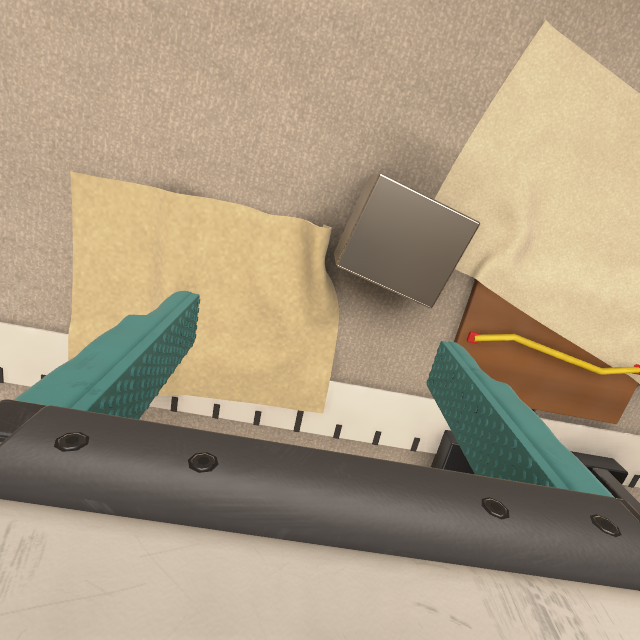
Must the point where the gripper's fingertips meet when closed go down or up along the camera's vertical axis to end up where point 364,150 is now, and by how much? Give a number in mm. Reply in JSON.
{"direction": "up", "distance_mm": 140}

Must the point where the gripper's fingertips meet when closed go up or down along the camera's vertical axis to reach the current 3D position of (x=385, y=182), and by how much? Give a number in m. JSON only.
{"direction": "up", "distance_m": 0.102}

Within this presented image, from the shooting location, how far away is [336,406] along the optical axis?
38.0 centimetres

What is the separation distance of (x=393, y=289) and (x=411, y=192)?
0.224 feet

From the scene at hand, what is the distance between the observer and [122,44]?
0.283 m

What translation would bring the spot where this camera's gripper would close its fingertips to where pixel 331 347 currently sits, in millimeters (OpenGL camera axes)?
(11, -15, -176)

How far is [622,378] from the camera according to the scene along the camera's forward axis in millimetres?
368

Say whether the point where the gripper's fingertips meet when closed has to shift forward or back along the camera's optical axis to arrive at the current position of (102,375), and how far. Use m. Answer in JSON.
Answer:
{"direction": "back", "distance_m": 0.084}

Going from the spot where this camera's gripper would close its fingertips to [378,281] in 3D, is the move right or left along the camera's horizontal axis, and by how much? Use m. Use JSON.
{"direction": "right", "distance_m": 0.043}

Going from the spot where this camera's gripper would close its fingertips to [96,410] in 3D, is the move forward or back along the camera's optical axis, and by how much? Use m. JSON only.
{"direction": "back", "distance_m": 0.092}

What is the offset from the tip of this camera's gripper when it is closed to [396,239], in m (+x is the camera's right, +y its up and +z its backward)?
(0.055, 0.066, -0.096)

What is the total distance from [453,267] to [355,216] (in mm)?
80

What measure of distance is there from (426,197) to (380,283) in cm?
6.6

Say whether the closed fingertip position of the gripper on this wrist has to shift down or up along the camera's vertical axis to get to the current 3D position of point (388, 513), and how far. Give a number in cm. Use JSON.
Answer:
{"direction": "down", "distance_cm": 2.1}

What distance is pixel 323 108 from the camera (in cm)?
29.8

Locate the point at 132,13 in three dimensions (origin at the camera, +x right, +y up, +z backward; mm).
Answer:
(-130, 212, -277)

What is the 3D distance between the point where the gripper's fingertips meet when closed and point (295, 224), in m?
0.164

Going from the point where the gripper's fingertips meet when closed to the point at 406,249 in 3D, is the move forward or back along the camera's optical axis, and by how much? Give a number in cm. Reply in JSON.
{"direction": "forward", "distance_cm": 9.9}

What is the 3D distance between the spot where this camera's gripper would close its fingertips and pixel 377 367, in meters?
0.196

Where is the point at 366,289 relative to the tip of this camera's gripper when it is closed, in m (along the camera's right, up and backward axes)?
(0.041, 0.036, -0.160)
